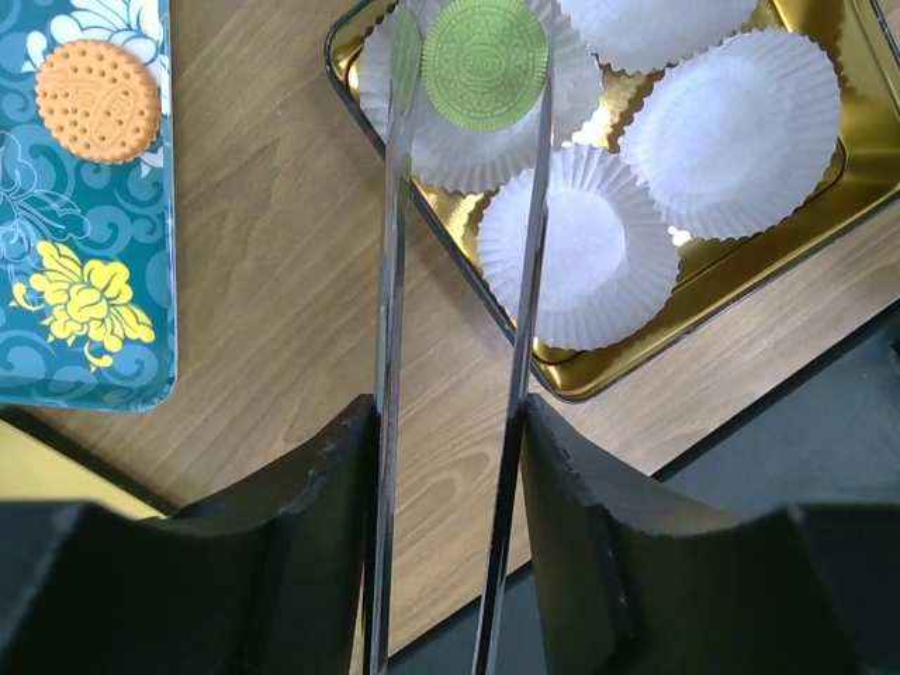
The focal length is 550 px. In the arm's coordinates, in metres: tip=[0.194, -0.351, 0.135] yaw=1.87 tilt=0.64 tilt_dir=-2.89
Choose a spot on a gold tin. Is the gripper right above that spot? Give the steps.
Gold tin: pixel (738, 274)
Spot straight below the gripper: (444, 318)
Gap right in the picture ≈ 0.128 m
Gap up in the picture ≈ 0.023 m
Picture right, in the arm's axes = (cos(yaw), sin(yaw)) = (cos(1.87), sin(1.87)) = (-0.295, 0.956)
Picture up, in the arm's axes = (-sin(yaw), cos(yaw)) = (-0.956, -0.295)
Move = gap right * picture right + gap up * picture up = 0.128 * (-0.295, 0.956) + 0.023 * (-0.956, -0.295) = (-0.060, 0.116) m
New position = tip + move = (0.194, -0.351) + (-0.060, 0.116) = (0.134, -0.235) m
Distance to move = sqrt((-0.060)^2 + 0.116^2) = 0.131 m
Lined up (within 0.02 m)? 0.131 >= 0.02, so no
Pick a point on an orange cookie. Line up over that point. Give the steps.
Orange cookie: pixel (99, 99)
Spot straight below the gripper: (444, 318)
Gap right in the picture ≈ -0.140 m
Gap up in the picture ≈ 0.099 m
Picture right, in the arm's axes = (cos(yaw), sin(yaw)) = (cos(1.87), sin(1.87)) = (-0.295, 0.956)
Picture up, in the arm's axes = (-sin(yaw), cos(yaw)) = (-0.956, -0.295)
Move = gap right * picture right + gap up * picture up = -0.140 * (-0.295, 0.956) + 0.099 * (-0.956, -0.295) = (-0.053, -0.163) m
New position = tip + move = (0.194, -0.351) + (-0.053, -0.163) = (0.141, -0.514) m
Distance to move = sqrt((-0.053)^2 + (-0.163)^2) = 0.171 m
Already lined up (within 0.02 m)? 0.171 >= 0.02, so no
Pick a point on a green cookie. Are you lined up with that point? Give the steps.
Green cookie: pixel (485, 63)
Spot straight below the gripper: (444, 318)
Gap right in the picture ≈ 0.016 m
Gap up in the picture ≈ 0.100 m
Picture right, in the arm's axes = (cos(yaw), sin(yaw)) = (cos(1.87), sin(1.87)) = (-0.295, 0.956)
Picture up, in the arm's axes = (-sin(yaw), cos(yaw)) = (-0.956, -0.295)
Move = gap right * picture right + gap up * picture up = 0.016 * (-0.295, 0.956) + 0.100 * (-0.956, -0.295) = (-0.100, -0.014) m
New position = tip + move = (0.194, -0.351) + (-0.100, -0.014) = (0.094, -0.365) m
Distance to move = sqrt((-0.100)^2 + (-0.014)^2) = 0.101 m
Lined up (within 0.02 m)? 0.101 >= 0.02, so no
